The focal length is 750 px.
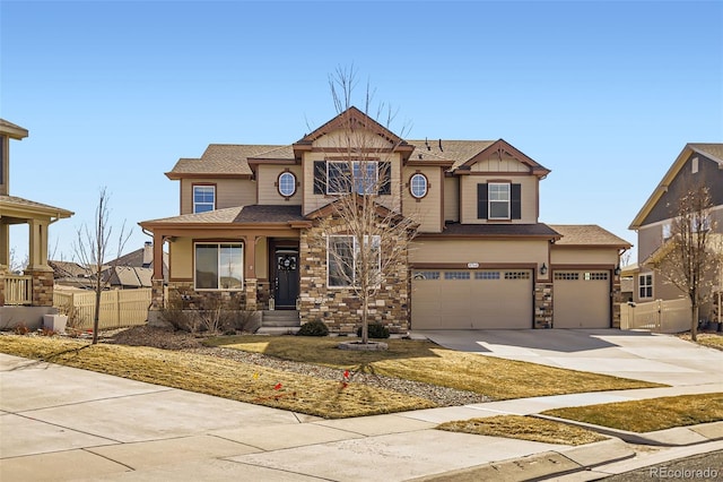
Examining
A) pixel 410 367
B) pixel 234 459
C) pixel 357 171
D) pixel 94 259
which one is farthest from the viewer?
pixel 357 171

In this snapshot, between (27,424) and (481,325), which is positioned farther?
(481,325)

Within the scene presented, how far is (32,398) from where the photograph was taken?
12.5 meters

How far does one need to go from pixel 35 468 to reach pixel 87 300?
63.5 ft

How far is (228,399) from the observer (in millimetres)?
13398

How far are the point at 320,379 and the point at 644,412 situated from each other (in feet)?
20.6

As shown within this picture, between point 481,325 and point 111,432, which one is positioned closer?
point 111,432

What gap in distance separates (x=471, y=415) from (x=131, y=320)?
18.5 meters

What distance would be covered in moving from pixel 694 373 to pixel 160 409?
14181 mm

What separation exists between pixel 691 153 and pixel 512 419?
27.5m

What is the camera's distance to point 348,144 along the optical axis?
2064 cm

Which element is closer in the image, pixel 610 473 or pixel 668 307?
pixel 610 473

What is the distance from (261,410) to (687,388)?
999 cm

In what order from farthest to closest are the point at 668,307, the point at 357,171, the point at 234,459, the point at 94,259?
1. the point at 668,307
2. the point at 357,171
3. the point at 94,259
4. the point at 234,459

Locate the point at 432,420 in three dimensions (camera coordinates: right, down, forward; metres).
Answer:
(1.17, 2.98, 12.52)

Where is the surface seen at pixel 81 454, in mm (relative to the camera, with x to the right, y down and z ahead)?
(-3388, 2581, 9133)

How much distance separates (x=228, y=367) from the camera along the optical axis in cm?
1648

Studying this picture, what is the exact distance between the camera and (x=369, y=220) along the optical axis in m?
19.9

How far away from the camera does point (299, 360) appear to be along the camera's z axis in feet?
59.1

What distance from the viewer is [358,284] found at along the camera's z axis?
81.4ft

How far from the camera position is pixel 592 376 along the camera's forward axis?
18312 millimetres

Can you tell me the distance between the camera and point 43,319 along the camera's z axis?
22.9 metres

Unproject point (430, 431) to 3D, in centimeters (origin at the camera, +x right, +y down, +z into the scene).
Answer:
(106, 291, 1153)
